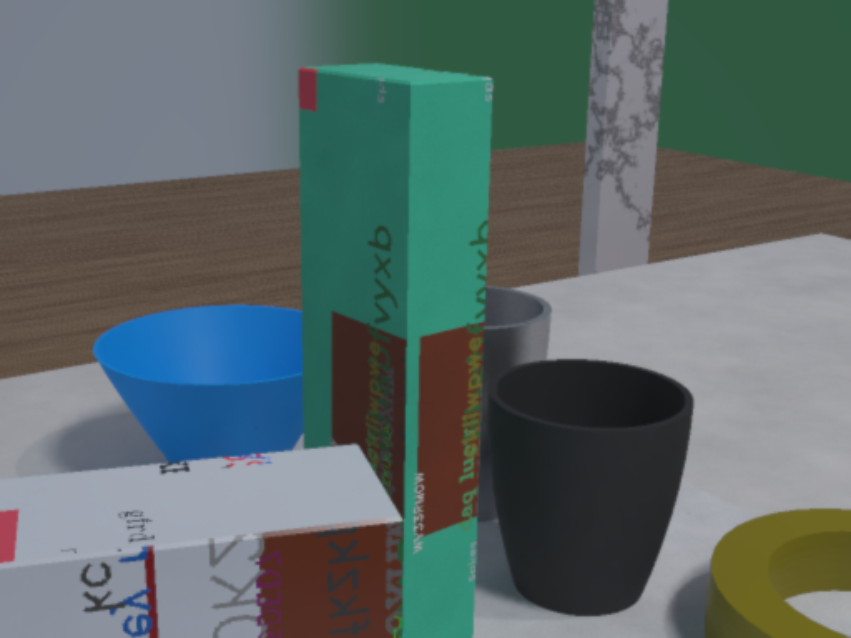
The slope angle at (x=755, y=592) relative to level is 0 degrees.
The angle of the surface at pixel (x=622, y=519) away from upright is 8 degrees.
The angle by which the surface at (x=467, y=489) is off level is 90 degrees.
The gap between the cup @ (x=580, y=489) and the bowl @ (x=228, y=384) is 83 mm.
